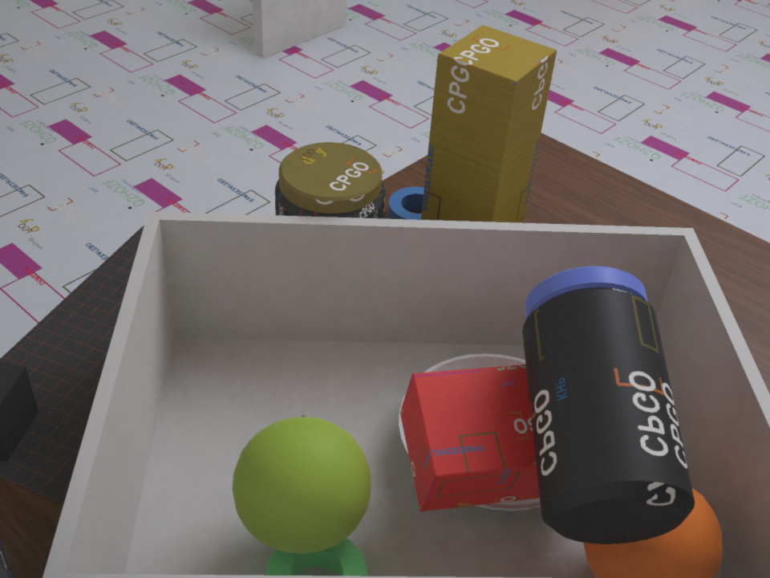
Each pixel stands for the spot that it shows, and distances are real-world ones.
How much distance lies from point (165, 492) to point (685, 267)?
1.317ft

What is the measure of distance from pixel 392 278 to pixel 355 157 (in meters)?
0.097

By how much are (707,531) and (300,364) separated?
1.059ft

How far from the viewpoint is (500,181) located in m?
0.728

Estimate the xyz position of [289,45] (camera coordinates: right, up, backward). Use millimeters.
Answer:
(-258, 660, -2458)

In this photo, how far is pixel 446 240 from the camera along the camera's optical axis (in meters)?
0.664

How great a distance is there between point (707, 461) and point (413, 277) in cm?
24.4

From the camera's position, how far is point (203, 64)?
2371 millimetres

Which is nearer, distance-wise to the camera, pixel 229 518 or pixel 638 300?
pixel 638 300

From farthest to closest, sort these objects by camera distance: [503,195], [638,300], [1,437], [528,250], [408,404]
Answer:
[503,195], [528,250], [1,437], [408,404], [638,300]

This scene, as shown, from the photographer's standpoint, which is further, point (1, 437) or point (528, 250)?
point (528, 250)

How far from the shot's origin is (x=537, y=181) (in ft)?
3.034

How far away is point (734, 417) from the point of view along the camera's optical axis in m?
0.576

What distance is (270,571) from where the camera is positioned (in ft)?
1.803

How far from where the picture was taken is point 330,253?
0.669m

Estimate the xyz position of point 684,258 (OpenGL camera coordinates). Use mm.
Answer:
(220, 23, -665)

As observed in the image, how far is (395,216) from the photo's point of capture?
841mm

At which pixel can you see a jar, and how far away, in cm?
(602,410), 46.9 cm
